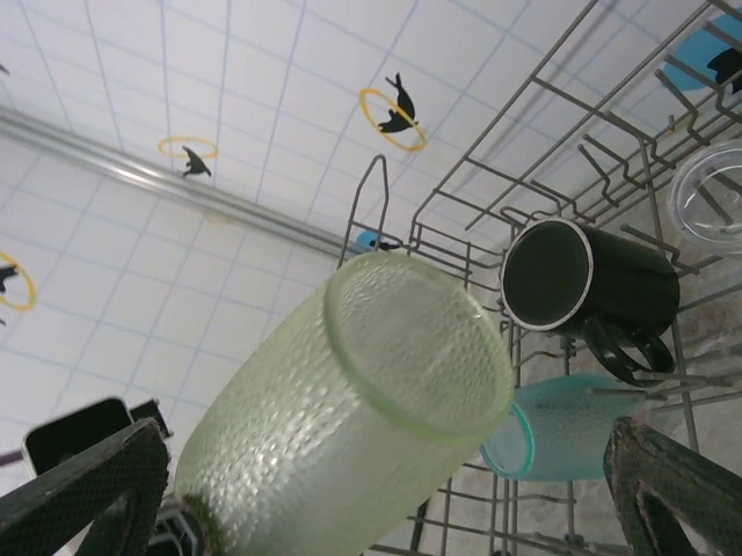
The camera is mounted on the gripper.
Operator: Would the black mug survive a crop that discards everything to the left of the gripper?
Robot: yes
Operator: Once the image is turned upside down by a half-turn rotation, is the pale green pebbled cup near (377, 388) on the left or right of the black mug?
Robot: right
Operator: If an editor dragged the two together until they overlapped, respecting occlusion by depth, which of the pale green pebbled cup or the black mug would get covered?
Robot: the black mug
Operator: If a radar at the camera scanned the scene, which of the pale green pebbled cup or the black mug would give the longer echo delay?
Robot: the black mug
